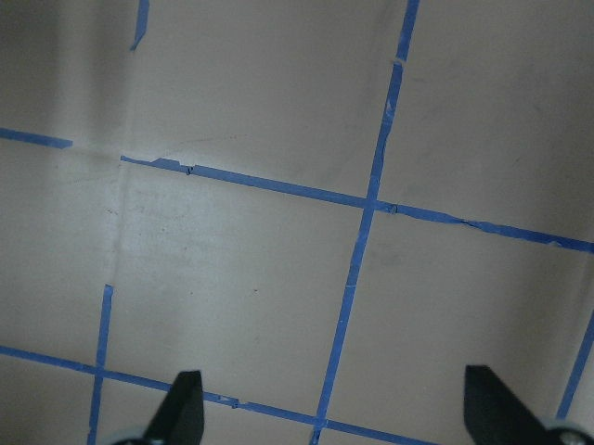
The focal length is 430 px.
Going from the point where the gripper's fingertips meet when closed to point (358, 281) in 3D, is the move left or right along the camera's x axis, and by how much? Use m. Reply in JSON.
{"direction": "right", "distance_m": 0.048}

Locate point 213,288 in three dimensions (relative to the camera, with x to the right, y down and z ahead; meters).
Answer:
(-0.089, 0.068, 0.445)

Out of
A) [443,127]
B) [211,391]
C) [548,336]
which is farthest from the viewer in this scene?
[211,391]

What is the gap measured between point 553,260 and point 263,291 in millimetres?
284

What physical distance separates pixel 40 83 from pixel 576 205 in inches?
20.79

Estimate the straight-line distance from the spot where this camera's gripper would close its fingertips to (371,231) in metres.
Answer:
0.273

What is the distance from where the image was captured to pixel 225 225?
43.2 cm

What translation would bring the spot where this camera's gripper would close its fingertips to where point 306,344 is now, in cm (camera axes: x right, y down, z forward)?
(-0.4, 6.9, 28.7)

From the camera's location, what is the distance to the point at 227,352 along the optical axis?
1.497 ft

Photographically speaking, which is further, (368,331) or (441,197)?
(368,331)

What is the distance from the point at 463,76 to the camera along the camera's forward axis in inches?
15.38

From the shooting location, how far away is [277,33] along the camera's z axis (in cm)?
39.7

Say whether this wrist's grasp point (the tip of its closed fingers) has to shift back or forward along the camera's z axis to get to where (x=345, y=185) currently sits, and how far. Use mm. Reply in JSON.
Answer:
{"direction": "forward", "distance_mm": 256}

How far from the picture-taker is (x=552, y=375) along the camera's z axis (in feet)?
1.418

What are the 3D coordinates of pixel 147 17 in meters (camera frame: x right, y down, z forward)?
(-0.142, -0.193, 0.403)

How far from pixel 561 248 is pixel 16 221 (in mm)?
548

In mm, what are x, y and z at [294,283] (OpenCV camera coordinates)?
(-4, 62, 437)

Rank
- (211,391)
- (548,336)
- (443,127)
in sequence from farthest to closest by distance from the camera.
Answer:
(211,391)
(548,336)
(443,127)

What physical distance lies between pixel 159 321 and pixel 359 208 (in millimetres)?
241

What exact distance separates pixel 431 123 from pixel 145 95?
27.3 cm

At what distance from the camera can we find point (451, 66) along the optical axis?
15.35 inches

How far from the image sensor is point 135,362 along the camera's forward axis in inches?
18.38

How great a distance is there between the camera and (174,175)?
0.428 metres

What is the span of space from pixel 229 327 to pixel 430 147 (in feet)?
0.885

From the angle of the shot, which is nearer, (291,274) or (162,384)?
(291,274)

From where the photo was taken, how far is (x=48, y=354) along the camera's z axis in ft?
1.556

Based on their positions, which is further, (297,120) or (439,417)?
(439,417)
